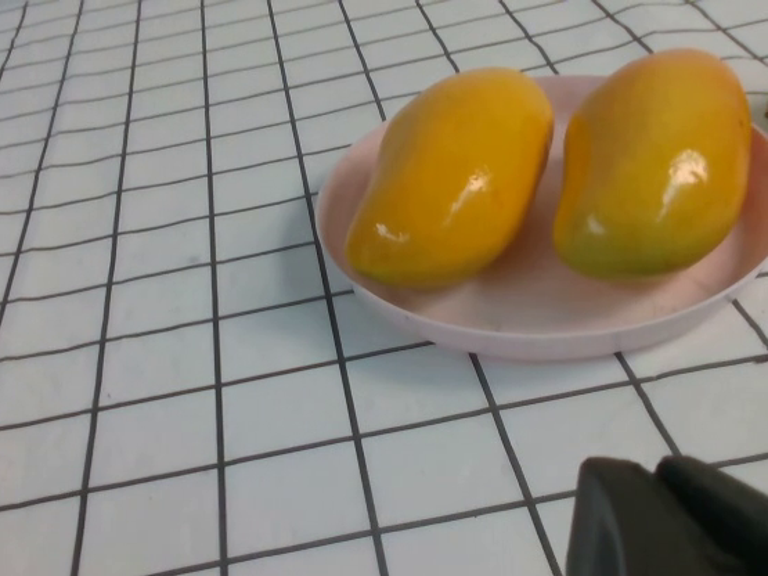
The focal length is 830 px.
<question>Before I pick it up, is the fruit at column 461, row 158 wider than 8 cm? (Y/N)</question>
<answer>N.</answer>
<question>Tell me the distance from the viewpoint to the pink plate at column 529, row 308. Tell me briefly.</question>
<answer>31.6 cm or so.</answer>
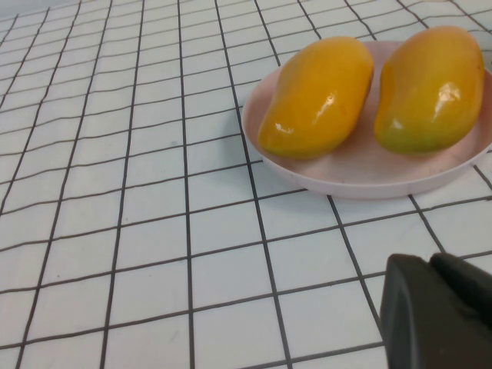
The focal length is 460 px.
<question>Tell me the distance from the viewpoint to the pink plate at column 357, row 171. Tell me briefly.</question>
<answer>31.6 cm or so.</answer>
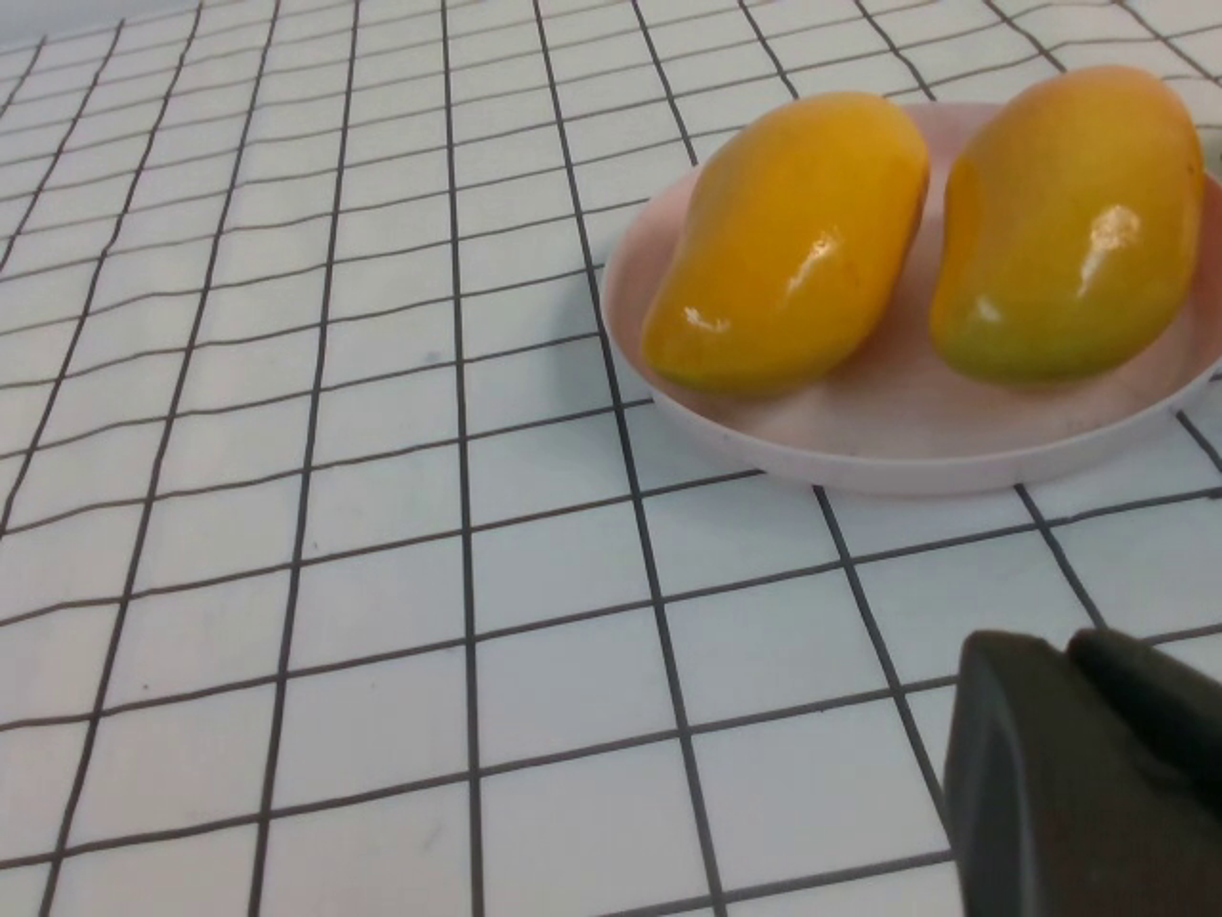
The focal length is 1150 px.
<question>Tell me the distance from the viewpoint to the pink plate at column 892, row 425. Tell me briefly.</question>
<answer>31.6 cm or so.</answer>
